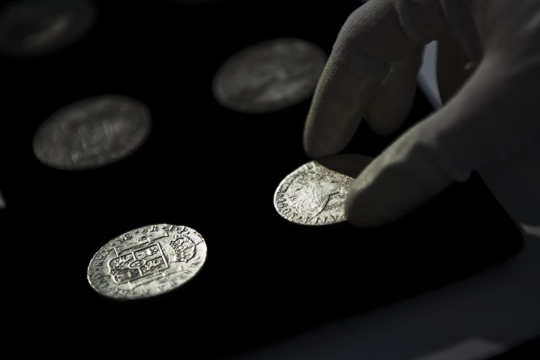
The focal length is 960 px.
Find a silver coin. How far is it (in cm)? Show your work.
Position in the image: (147, 262)
Edge pixels: (89, 279), (206, 244)
Size in pixels = √((206 - 89)² + (279 - 244)²) = 122 px
Physical size ≈ 3.8 cm
Depth = focal length × physical size / size in pixels = 960 × 3.8 / 122 = 29.9 cm
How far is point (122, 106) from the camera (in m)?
0.383
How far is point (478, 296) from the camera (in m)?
0.284
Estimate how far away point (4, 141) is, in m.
0.381
